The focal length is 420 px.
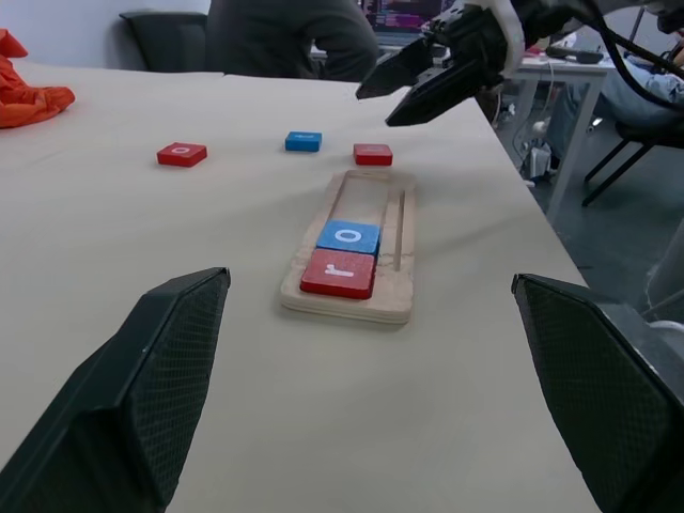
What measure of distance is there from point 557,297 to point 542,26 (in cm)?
26.0

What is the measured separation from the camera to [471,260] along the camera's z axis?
0.769ft

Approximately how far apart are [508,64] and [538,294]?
0.22 metres

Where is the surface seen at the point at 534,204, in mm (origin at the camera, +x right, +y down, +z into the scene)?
(140, -39, 301)

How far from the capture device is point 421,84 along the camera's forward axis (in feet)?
0.91

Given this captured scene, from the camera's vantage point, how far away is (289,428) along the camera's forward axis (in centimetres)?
13.0

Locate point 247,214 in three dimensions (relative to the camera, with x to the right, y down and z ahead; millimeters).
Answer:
(-60, -29, 268)

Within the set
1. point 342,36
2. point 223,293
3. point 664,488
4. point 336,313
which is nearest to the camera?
point 664,488

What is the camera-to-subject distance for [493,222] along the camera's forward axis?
0.894 feet

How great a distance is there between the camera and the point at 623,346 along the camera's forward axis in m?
0.07

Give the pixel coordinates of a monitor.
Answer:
[401,16]

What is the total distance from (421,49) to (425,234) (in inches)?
5.76

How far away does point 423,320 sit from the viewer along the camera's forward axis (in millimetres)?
189

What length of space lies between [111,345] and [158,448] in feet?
0.06

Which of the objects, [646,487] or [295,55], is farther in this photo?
[295,55]

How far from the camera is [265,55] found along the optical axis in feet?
2.87

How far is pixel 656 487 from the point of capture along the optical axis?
6.0 cm

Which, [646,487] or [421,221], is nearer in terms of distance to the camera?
[646,487]
